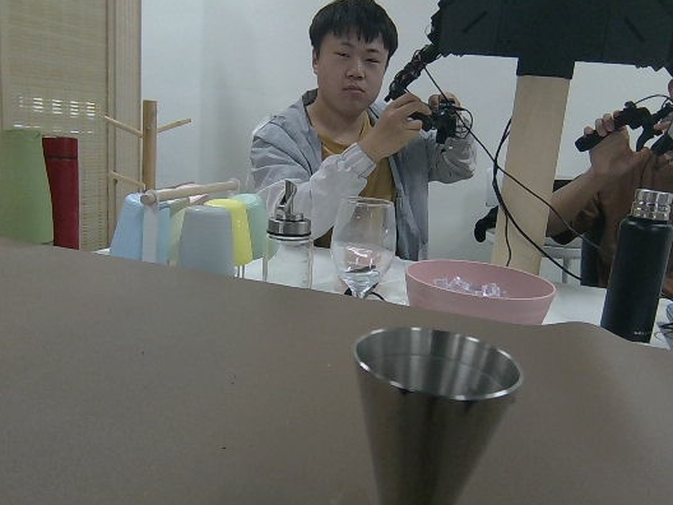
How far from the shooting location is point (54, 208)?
0.865 metres

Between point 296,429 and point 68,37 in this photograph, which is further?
point 68,37

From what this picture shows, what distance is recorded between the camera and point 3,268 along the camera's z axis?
618 millimetres

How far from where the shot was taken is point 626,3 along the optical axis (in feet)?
3.328

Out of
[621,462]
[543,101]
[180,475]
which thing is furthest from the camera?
[543,101]

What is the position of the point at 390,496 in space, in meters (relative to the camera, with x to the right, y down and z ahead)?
(0.015, 0.069, 0.166)

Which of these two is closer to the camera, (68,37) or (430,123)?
(430,123)

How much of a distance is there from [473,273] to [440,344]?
27.46 inches

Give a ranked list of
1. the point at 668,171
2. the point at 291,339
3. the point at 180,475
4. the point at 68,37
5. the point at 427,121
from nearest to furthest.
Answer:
the point at 180,475, the point at 291,339, the point at 427,121, the point at 668,171, the point at 68,37

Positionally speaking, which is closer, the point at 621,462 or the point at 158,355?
the point at 621,462

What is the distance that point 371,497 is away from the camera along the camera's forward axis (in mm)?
289

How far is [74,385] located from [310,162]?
1.023 meters

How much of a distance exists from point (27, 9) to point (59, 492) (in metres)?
1.621

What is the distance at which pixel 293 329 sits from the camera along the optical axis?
1.673ft

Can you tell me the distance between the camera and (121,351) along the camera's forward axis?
0.437 metres

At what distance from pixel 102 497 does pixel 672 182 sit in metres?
1.513

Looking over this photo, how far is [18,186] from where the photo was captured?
30.80 inches

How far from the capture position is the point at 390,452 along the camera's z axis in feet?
0.518

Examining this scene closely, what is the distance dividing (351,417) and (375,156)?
2.992ft

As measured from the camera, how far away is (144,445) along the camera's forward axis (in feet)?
1.047

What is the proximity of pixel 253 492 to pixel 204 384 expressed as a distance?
12.3cm

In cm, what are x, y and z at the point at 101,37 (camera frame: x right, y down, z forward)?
(-71.0, -64.9, 181.9)

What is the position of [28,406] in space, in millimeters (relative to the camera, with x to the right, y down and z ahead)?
(-181, 91, 351)
